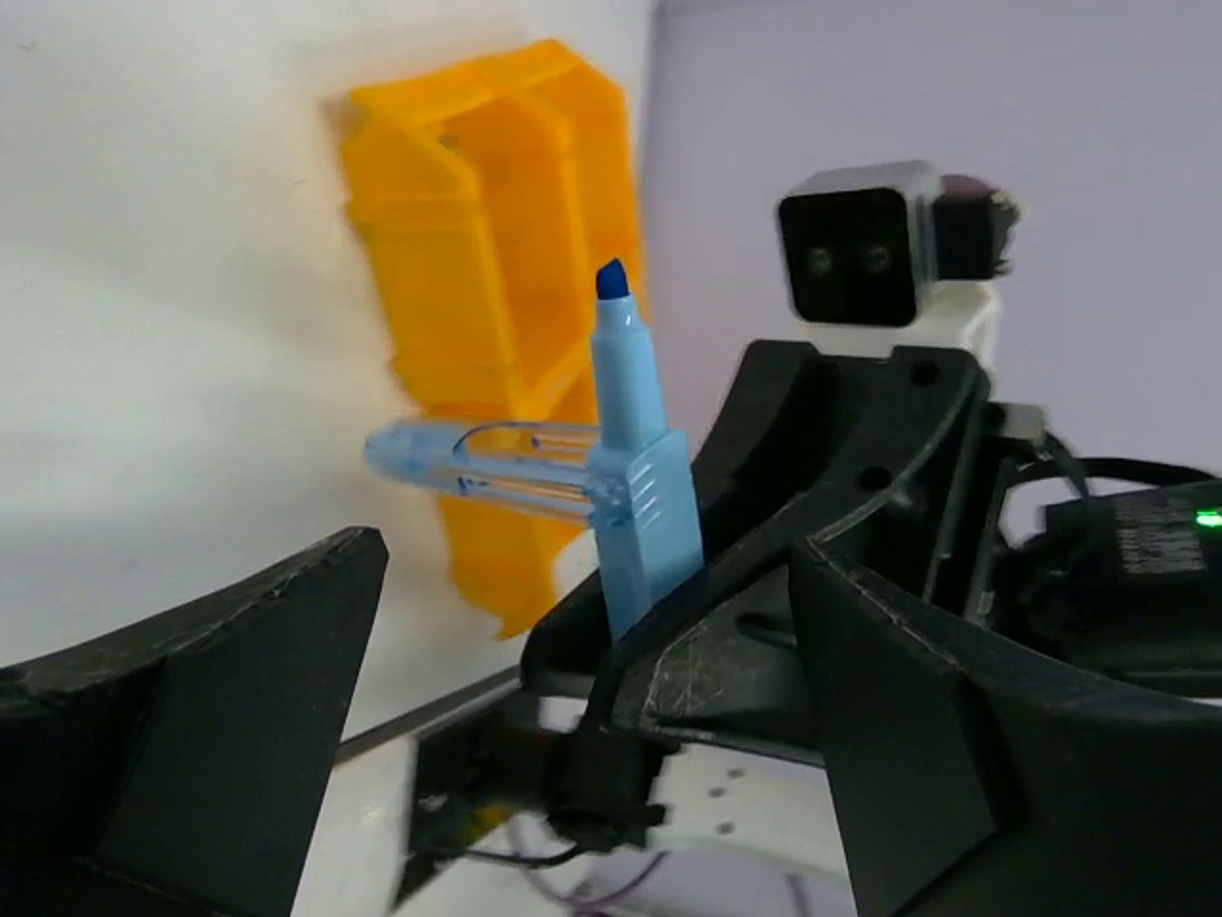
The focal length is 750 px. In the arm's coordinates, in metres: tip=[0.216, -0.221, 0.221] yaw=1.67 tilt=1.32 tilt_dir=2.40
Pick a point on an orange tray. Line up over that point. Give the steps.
Orange tray: pixel (478, 230)
Going straight down, the gripper lands at: (580, 549)
Offset right in the image: about 0.202 m (measured in the arm's xy plane; from this camera angle, the point appears left of the landing spot)
Offset up in the image: about 0.089 m
Image right, in the arm's axes = (cos(yaw), sin(yaw)) = (cos(1.67), sin(1.67)) = (-0.099, 0.995)
Image up, in the arm's axes = (-sin(yaw), cos(yaw)) = (-0.995, -0.099)
Move = offset right * image right + offset up * image up = 0.202 * (-0.099, 0.995) + 0.089 * (-0.995, -0.099) = (-0.109, 0.192) m
New position = tip + move = (0.216, -0.221) + (-0.109, 0.192) = (0.107, -0.029) m
Distance to move = sqrt((-0.109)^2 + 0.192^2) = 0.221 m
Lined up before moving (within 0.02 m)? 0.221 >= 0.02, so no
